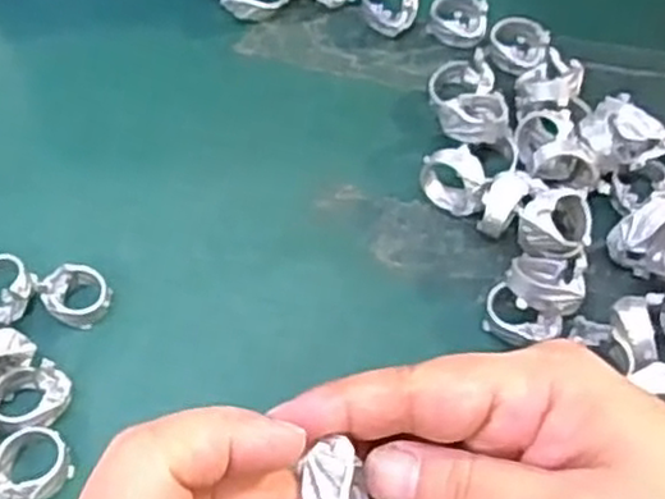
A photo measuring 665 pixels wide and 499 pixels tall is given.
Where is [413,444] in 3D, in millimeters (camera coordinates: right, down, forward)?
(21, 51, 226)

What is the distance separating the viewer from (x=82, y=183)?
385 mm

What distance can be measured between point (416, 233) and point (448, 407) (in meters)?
0.15

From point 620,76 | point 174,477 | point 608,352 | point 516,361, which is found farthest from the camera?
point 620,76

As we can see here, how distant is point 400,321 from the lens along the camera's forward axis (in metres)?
0.34

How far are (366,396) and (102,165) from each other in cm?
21.5

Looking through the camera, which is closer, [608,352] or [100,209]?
[608,352]

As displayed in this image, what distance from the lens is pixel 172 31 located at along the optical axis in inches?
16.80

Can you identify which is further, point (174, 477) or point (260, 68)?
point (260, 68)

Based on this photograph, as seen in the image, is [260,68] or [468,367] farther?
[260,68]

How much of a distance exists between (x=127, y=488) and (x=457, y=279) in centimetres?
19.8

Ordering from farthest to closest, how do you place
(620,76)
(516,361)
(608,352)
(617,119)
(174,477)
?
(620,76), (617,119), (608,352), (516,361), (174,477)

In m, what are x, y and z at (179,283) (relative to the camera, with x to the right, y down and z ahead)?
(-0.062, 0.014, 0.354)

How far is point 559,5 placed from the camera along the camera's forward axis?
1.411ft

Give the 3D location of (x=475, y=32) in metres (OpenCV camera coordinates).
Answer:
(0.064, -0.097, 0.403)

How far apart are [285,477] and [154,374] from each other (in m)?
0.13

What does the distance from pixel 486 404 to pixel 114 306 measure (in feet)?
0.60

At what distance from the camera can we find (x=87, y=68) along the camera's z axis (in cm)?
42.0

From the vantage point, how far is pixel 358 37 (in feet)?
1.37

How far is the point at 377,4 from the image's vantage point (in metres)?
0.41

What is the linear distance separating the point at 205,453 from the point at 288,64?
26.2 cm

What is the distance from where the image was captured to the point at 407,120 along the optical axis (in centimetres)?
39.0

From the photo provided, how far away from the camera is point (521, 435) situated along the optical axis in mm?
215
